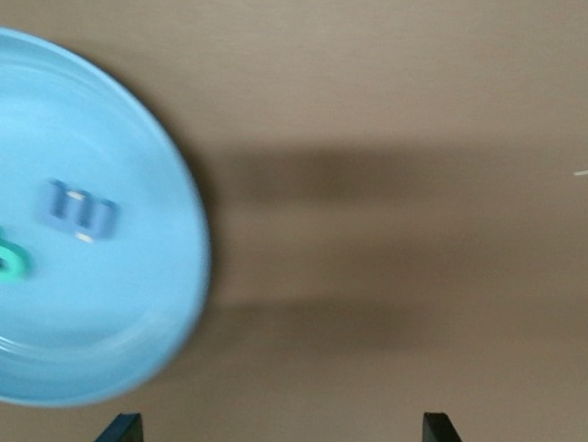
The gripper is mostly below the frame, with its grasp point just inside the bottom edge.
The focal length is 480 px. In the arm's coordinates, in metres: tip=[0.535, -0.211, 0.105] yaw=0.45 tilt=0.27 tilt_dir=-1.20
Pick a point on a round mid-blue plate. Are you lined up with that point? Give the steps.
Round mid-blue plate: pixel (64, 239)
Spot straight below the gripper: (299, 285)
Error right in the picture ≈ -0.127 m
Error up in the picture ≈ 0.031 m
Picture right, in the arm's axes = (cos(yaw), sin(yaw)) = (cos(0.45), sin(0.45)) = (0.900, 0.435)
Picture up, in the arm's axes = (-sin(yaw), cos(yaw)) = (-0.435, 0.900)
Move = error right * picture right + error up * picture up = -0.127 * (0.900, 0.435) + 0.031 * (-0.435, 0.900) = (-0.128, -0.027) m
Goal = tip + move = (0.535, -0.211) + (-0.128, -0.027) = (0.407, -0.238) m
Distance to move = sqrt((-0.128)^2 + (-0.027)^2) = 0.131 m
Lined up (within 0.02 m)? 0.131 >= 0.02, so no
